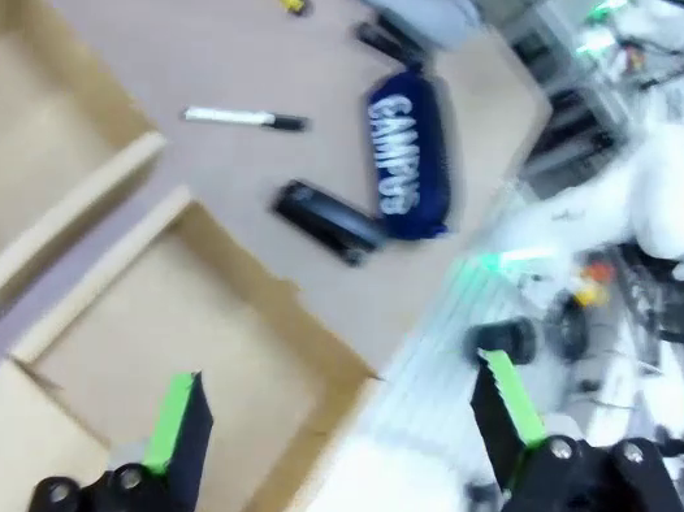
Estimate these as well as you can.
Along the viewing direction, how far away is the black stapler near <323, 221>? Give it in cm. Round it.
47
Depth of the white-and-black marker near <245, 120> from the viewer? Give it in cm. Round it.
49
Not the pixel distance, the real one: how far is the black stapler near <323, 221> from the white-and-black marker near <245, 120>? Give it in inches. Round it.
6
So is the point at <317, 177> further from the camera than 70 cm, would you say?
No.
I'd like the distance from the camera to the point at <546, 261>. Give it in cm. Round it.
82
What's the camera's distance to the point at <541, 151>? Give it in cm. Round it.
188
